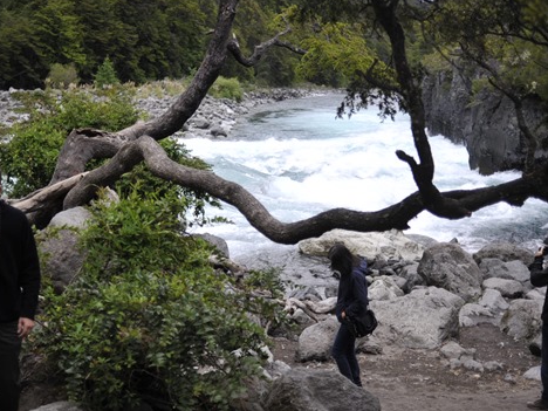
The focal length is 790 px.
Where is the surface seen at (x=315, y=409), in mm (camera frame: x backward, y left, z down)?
(-5153, -272, 1333)

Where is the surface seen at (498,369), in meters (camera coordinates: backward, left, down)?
(-8.26, -2.34, 1.71)

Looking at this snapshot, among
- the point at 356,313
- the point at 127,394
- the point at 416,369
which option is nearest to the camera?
the point at 127,394

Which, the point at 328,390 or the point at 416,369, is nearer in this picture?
the point at 328,390

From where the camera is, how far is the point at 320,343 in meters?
8.75

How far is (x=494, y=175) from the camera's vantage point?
19.8 ft

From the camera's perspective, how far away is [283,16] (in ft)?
23.8

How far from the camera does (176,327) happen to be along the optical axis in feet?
15.0

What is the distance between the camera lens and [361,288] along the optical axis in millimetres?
6648

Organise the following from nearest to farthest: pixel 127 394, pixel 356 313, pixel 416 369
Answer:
1. pixel 127 394
2. pixel 356 313
3. pixel 416 369

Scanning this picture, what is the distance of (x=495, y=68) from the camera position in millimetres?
5391

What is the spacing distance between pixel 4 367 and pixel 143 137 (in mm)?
4364

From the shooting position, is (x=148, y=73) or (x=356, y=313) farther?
(x=148, y=73)

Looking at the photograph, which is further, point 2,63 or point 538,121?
point 2,63

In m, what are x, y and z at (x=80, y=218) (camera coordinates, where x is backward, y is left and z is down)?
(-7.58, 1.87, 0.12)

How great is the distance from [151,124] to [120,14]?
1.78 metres

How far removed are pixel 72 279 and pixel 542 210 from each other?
5020 millimetres

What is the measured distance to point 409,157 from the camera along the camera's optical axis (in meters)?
4.91

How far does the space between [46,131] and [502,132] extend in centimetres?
685

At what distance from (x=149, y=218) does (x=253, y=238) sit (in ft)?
25.2

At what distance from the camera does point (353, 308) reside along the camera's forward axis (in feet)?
21.8

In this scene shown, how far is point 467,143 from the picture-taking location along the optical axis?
22.4ft

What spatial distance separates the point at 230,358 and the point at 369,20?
2513 mm
